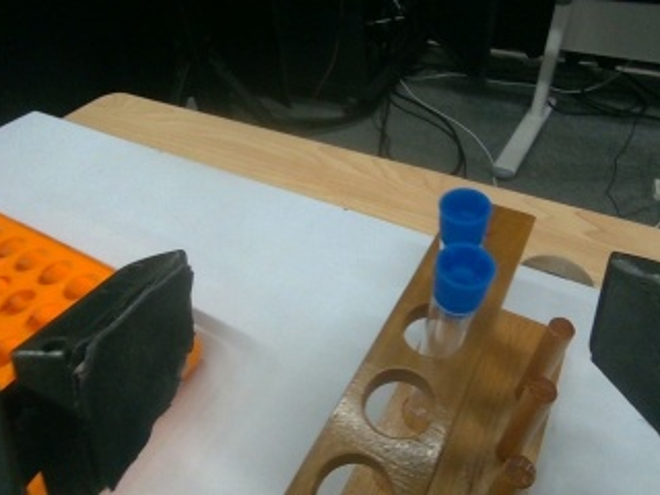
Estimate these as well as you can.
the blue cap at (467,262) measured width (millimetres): 14
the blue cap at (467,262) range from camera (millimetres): 129
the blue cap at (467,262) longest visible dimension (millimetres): 20
